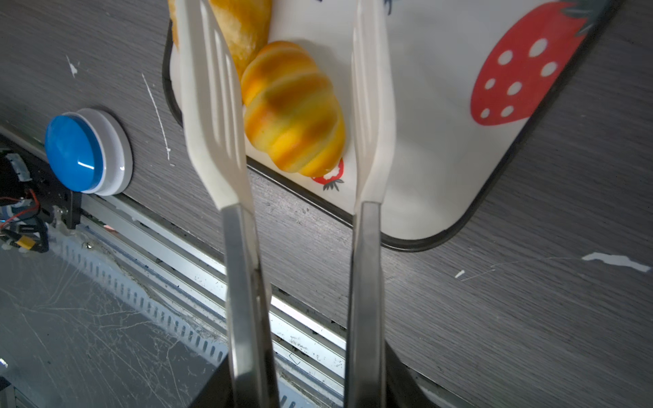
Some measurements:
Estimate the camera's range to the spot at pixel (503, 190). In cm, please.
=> Approx. 15.9 cm.
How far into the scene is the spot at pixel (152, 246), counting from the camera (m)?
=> Approx. 0.268 m.
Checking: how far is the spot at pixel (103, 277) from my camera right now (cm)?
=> Approx. 30.2 cm.
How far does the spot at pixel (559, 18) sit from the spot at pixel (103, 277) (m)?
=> Approx. 0.486 m.
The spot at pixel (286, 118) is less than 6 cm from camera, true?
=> No.
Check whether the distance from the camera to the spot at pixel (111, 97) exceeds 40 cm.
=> No.
